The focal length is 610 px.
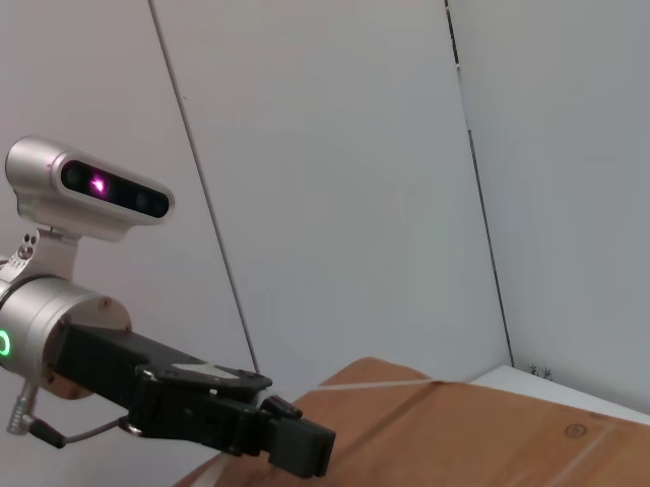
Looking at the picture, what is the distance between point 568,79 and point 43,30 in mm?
579

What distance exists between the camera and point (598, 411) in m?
0.799

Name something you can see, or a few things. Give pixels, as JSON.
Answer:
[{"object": "box", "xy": [477, 436]}]

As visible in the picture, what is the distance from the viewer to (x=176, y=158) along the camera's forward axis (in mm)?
695

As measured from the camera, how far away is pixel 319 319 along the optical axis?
0.819m

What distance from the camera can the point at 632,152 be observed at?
27.25 inches

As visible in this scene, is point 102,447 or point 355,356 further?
point 355,356

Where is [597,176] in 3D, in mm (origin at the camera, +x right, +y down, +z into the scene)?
(317, -82, 740)

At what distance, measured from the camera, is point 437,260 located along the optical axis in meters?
0.902

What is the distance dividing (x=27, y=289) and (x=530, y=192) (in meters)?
0.649

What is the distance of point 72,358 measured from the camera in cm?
38.1

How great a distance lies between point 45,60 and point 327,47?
0.326 metres

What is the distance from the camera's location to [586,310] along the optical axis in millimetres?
818

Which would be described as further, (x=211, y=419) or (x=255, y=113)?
(x=255, y=113)

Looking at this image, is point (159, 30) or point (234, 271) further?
point (234, 271)

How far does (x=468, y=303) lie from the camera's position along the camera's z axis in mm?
940

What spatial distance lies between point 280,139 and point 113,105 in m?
0.198

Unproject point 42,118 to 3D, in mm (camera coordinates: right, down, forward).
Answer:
(-289, -127, 620)
